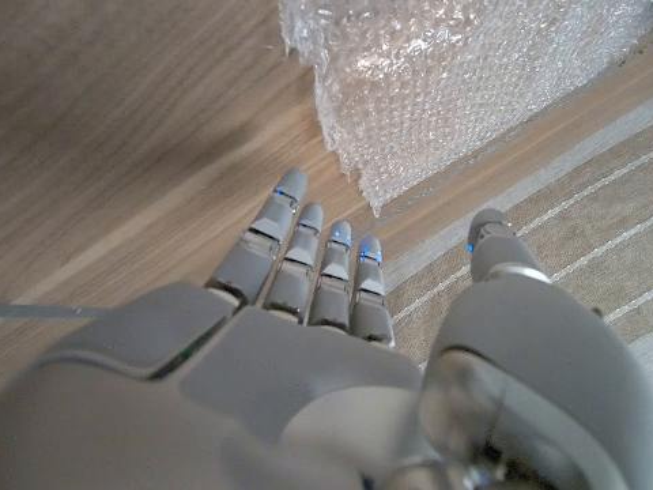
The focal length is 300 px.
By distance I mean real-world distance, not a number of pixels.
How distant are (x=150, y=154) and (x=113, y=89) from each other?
0.130ft

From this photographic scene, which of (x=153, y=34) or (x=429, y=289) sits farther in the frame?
(x=429, y=289)

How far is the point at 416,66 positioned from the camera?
209mm

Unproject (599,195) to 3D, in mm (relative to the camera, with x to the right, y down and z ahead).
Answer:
(559, -95, 548)

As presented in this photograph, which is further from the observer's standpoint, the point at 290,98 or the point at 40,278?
the point at 40,278

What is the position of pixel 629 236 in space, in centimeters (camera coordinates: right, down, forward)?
(59.6, -1.7, 51.6)

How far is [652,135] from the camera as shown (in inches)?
21.02

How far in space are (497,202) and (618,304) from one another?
0.290m

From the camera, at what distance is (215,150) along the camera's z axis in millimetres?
206

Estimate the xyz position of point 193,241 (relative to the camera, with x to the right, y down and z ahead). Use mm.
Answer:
(-111, -2, 280)

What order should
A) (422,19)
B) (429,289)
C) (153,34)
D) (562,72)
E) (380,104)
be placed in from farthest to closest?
(429,289) → (562,72) → (380,104) → (422,19) → (153,34)

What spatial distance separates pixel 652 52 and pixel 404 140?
0.424 meters

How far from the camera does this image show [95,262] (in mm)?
248

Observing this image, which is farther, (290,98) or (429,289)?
(429,289)

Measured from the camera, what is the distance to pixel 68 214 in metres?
0.203

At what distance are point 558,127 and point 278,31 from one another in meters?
0.504

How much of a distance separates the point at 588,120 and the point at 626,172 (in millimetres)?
166

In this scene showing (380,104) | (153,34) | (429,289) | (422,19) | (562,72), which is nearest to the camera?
(153,34)

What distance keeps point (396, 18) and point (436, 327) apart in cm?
55.8

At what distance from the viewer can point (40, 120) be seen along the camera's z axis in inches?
6.07

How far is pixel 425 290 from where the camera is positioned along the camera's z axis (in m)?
0.638

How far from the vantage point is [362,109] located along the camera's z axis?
22.4 cm

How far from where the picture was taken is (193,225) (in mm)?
262
